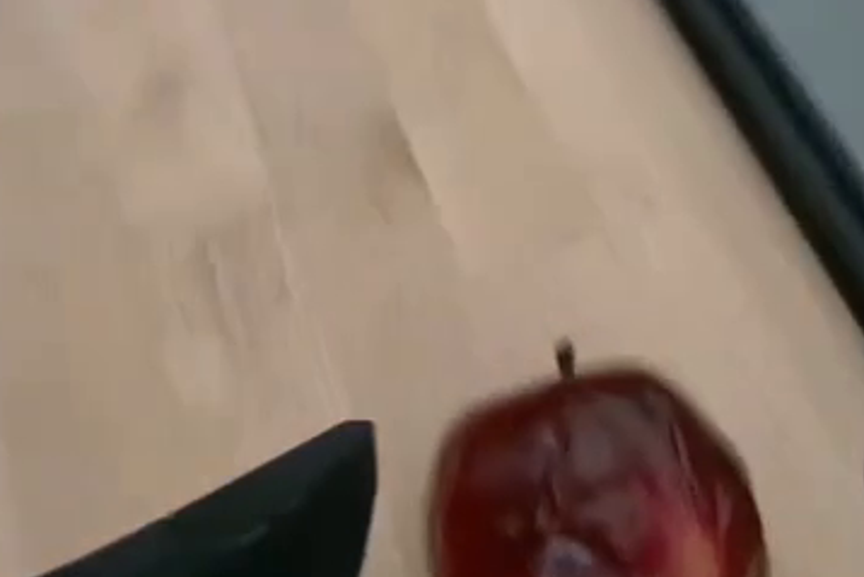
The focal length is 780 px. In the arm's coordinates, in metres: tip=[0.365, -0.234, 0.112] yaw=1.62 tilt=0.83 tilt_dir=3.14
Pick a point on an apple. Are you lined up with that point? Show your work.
Apple: pixel (602, 566)
Spot straight below the gripper: (587, 516)
Error right in the picture: about 0.003 m
Error up in the picture: about -0.008 m
Picture right, in the arm's axes = (cos(yaw), sin(yaw)) = (cos(1.62), sin(1.62)) = (-0.049, 0.999)
Picture up, in the arm's axes = (-sin(yaw), cos(yaw)) = (-0.999, -0.049)
Move = error right * picture right + error up * picture up = 0.003 * (-0.049, 0.999) + (-0.008) * (-0.999, -0.049) = (0.008, 0.003) m
Goal = tip + move = (0.365, -0.234) + (0.008, 0.003) = (0.373, -0.231) m
Length of the move = sqrt(0.008^2 + 0.003^2) = 0.009 m
Lined up (within 0.02 m)? 0.009 < 0.02, so yes
